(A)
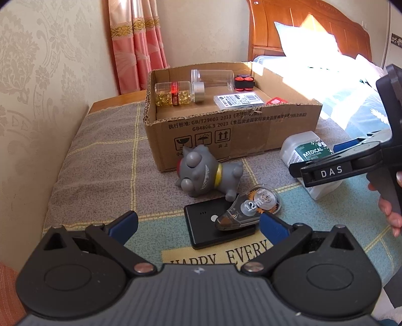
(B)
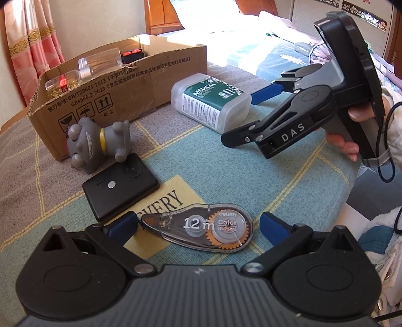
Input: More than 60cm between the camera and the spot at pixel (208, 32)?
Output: yes
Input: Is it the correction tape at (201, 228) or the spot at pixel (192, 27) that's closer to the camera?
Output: correction tape at (201, 228)
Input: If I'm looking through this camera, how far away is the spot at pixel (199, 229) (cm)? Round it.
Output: 13
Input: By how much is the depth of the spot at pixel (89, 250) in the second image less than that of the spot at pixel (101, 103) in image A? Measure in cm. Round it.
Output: 35
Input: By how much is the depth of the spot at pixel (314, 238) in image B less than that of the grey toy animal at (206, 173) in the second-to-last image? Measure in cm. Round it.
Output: 11
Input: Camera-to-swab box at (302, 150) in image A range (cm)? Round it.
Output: 21
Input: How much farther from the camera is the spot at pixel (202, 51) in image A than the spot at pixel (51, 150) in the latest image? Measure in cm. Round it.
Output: 109
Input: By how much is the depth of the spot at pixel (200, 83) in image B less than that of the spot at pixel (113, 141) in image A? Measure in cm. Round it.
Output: 8
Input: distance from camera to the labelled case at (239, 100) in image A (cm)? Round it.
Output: 32
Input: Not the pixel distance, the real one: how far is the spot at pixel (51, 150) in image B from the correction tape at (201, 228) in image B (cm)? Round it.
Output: 19
